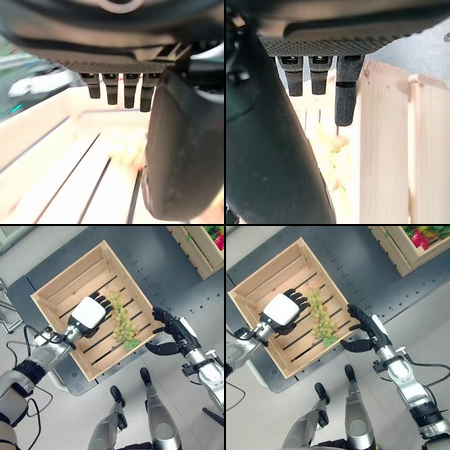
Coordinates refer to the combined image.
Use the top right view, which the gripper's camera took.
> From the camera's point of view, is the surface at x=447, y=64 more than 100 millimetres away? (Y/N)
Y
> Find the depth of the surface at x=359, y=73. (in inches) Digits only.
5.5
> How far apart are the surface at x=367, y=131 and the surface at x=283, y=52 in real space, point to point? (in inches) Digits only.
3.6
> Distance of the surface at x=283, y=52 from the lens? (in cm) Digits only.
8.0
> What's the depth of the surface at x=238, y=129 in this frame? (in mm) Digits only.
58
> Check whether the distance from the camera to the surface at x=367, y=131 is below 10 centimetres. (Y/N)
N
